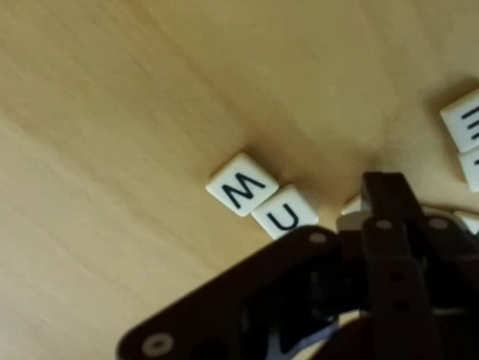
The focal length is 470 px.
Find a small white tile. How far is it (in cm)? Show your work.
Position in the image: (241, 185)
Opposite edges: (226, 205), (260, 166)
Span in pixels = sqrt((260 - 226)**2 + (205 - 166)**2) = 52 px
Actual span ~ 1.9 cm
Distance = focal length * actual span / span in pixels = 470 * 1.9 / 52 = 17.2 cm
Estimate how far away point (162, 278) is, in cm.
18.5
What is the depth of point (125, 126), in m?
0.153
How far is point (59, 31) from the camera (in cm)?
13.7
